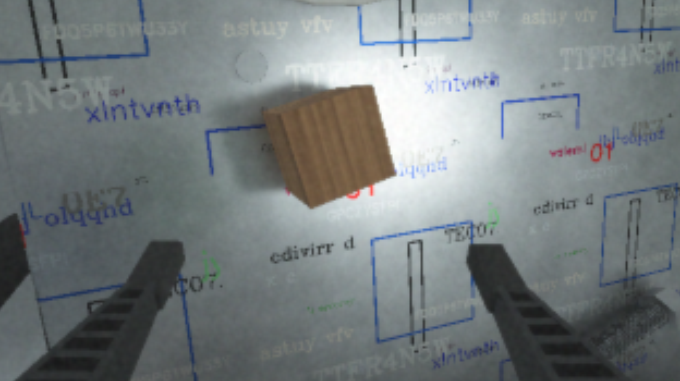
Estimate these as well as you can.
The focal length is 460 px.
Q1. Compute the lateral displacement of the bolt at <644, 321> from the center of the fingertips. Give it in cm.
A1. 25.8cm right

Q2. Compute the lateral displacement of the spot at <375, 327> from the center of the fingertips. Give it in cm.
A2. 3.6cm right

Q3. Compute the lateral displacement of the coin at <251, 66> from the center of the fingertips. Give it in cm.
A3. 4.2cm left

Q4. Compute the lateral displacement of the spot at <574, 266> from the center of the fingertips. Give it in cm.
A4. 19.9cm right

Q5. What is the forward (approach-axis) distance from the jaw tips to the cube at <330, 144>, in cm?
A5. 10.4cm

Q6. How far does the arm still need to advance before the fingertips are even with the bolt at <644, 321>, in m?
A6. 0.171m

